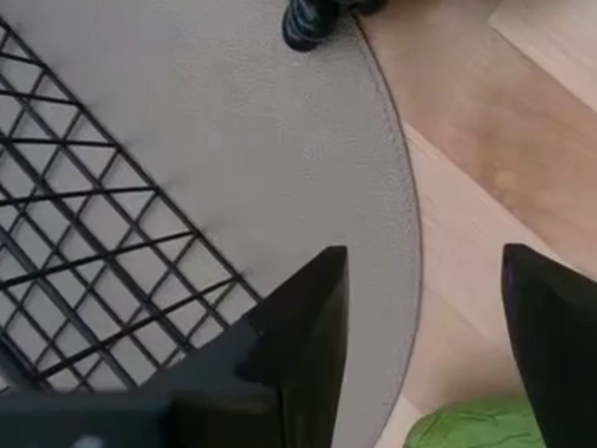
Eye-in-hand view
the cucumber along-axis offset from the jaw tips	5 centimeters.
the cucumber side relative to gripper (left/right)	Right.
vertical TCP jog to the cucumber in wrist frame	Down 10 centimeters.
